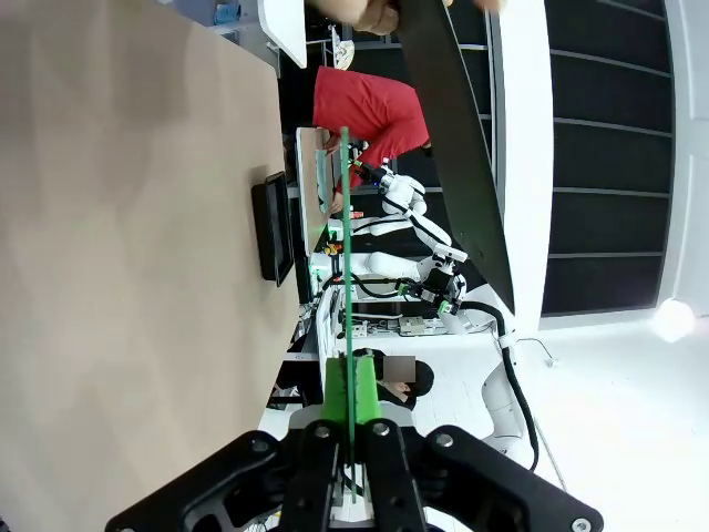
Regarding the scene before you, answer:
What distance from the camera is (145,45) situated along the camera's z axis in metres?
0.289

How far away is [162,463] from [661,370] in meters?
5.306

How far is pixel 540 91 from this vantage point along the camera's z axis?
12.905 ft

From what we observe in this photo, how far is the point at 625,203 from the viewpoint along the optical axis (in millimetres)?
4556

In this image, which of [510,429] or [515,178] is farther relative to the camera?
[515,178]

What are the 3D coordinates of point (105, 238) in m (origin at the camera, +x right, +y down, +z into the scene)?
(-0.184, -0.025, 0.258)

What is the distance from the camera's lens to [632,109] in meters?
4.099

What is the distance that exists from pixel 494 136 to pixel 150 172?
184.63 inches

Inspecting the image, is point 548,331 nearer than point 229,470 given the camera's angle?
No

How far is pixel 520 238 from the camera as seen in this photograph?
4540mm

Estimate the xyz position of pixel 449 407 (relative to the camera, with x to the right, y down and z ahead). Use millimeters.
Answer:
(969, 1370, 3846)

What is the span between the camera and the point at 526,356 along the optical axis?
14.771 ft

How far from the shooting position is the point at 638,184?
14.611 feet

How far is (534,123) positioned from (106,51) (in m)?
4.702

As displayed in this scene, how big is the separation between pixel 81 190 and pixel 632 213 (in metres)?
6.005

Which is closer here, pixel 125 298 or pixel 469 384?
pixel 125 298

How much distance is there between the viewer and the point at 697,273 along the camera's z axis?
4032 millimetres

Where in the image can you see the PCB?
[347,252]
